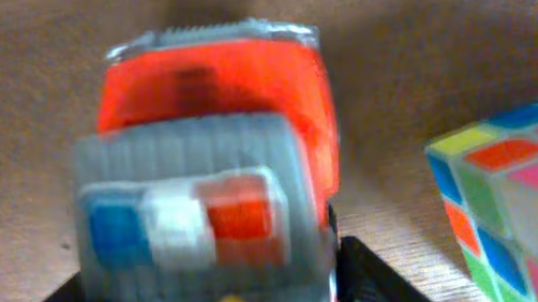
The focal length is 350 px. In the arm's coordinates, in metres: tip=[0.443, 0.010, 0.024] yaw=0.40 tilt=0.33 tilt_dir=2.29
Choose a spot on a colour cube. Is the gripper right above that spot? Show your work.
Colour cube: pixel (506, 161)
Spot straight below the gripper: (247, 210)
Error right in the picture ≈ 0.067 m
Error up in the picture ≈ 0.029 m
Picture right, in the arm's axes = (cos(yaw), sin(yaw)) = (cos(0.40), sin(0.40)) = (0.921, 0.389)
Picture up, in the arm's axes = (-sin(yaw), cos(yaw)) = (-0.389, 0.921)
Move = error right × picture right + error up × picture up = 0.067 × (0.921, 0.389) + 0.029 × (-0.389, 0.921) = (0.050, 0.053) m
Target = tip + move = (0.443, 0.010) + (0.050, 0.053) = (0.493, 0.063) m
Distance to move = √(0.050² + 0.053²) = 0.073 m
Lined up (within 0.02 m)? 0.073 ≥ 0.02, so no
